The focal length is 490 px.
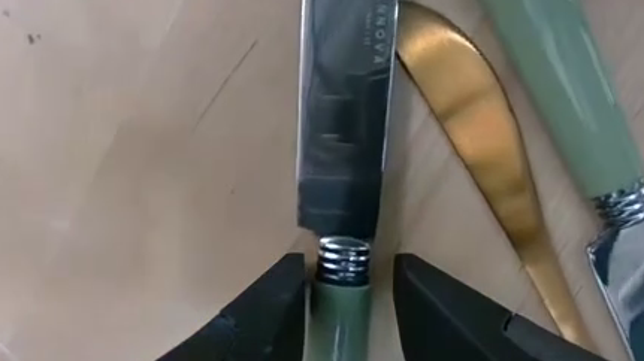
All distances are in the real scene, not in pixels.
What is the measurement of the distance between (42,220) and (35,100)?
0.085 ft

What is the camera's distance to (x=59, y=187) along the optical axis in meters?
0.103

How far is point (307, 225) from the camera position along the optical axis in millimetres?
99

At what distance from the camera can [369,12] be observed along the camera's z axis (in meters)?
0.091

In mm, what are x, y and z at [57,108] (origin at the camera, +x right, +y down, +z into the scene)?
(-56, -15, 101)

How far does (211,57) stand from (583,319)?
0.327ft

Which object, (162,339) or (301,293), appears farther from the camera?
(162,339)

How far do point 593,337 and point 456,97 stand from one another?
64 mm

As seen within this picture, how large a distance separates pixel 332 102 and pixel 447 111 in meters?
0.024

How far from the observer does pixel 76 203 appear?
104 millimetres

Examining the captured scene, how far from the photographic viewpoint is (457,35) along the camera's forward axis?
9.7cm

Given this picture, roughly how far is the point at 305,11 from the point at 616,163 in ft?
0.230

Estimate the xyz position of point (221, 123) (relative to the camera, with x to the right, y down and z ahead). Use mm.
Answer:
(-21, -12, 101)

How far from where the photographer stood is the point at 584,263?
0.350 feet

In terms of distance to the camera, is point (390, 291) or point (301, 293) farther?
point (390, 291)

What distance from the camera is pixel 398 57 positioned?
0.098m

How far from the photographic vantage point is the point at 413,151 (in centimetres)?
10.3

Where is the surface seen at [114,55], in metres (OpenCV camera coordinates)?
(-0.043, -0.026, 0.099)

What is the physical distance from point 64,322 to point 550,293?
10.9 cm

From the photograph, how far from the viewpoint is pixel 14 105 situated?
0.100 metres
